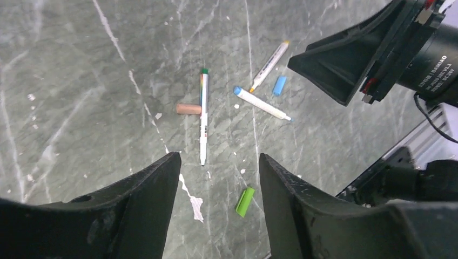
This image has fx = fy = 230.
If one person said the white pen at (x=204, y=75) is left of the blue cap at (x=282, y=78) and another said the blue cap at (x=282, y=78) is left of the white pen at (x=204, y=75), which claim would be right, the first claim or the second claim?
The first claim.
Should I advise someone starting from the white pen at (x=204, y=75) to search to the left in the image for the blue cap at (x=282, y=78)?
No.
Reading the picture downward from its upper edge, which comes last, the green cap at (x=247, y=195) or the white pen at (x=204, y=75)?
The green cap.
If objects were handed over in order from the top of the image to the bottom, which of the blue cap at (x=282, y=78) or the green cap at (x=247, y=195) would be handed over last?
The green cap.
